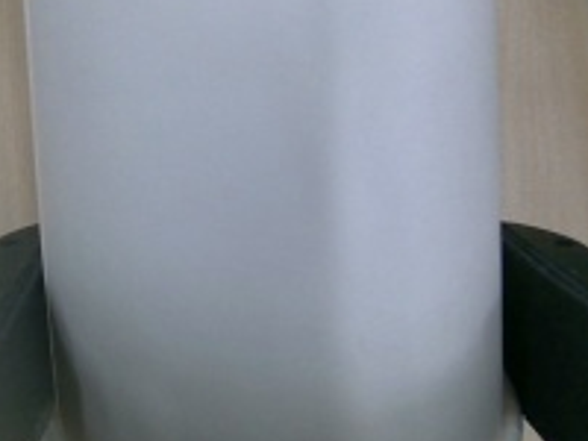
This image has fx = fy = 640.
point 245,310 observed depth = 6 centimetres
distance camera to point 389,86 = 6 centimetres
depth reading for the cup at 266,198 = 6 centimetres
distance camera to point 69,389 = 7 centimetres
